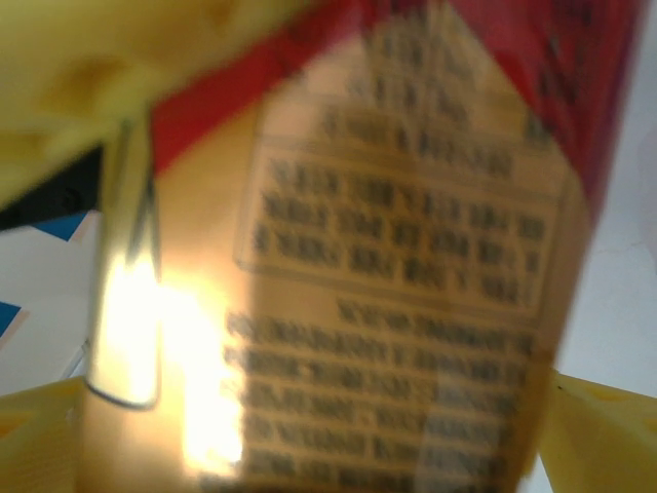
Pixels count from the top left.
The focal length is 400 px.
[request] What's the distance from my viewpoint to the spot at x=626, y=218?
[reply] 36.0 cm.
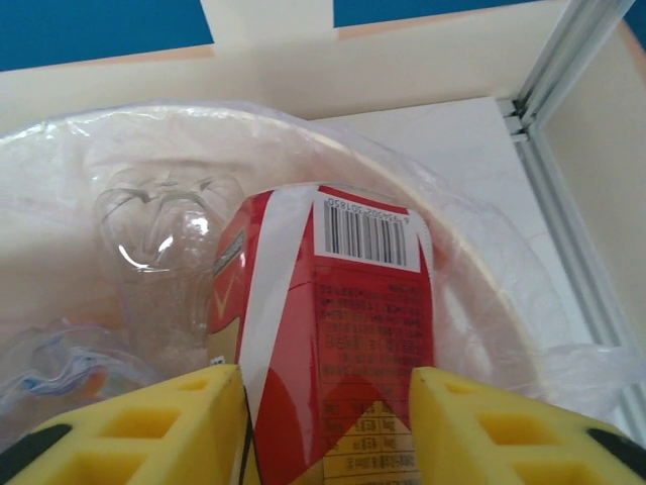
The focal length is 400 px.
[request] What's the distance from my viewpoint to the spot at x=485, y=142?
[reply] 49.7 cm.
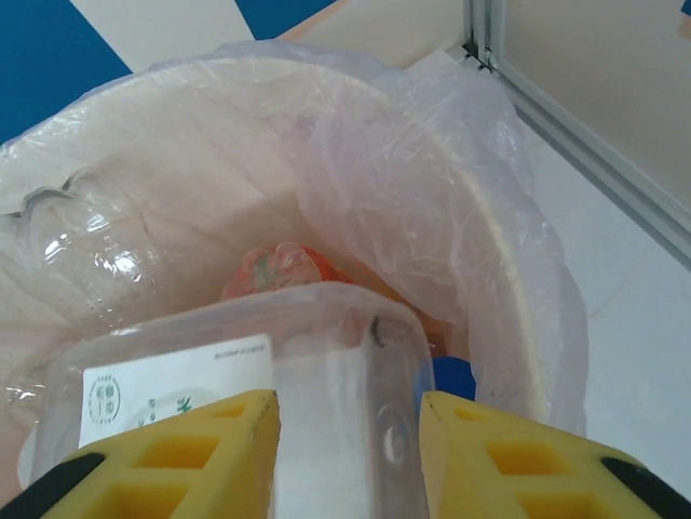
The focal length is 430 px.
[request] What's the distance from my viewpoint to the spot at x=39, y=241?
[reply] 21.2 cm.
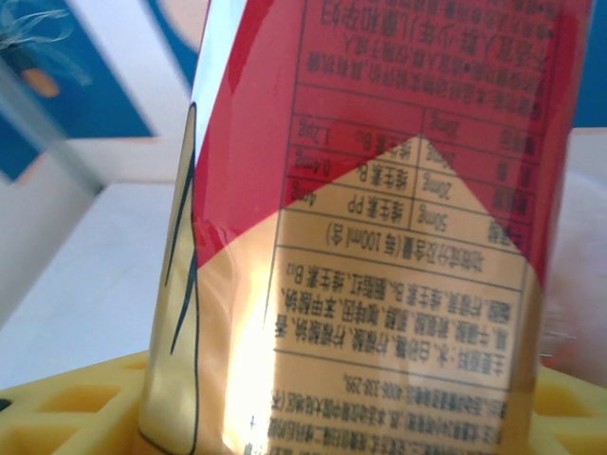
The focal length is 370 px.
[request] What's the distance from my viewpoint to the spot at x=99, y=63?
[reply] 62.8 cm.
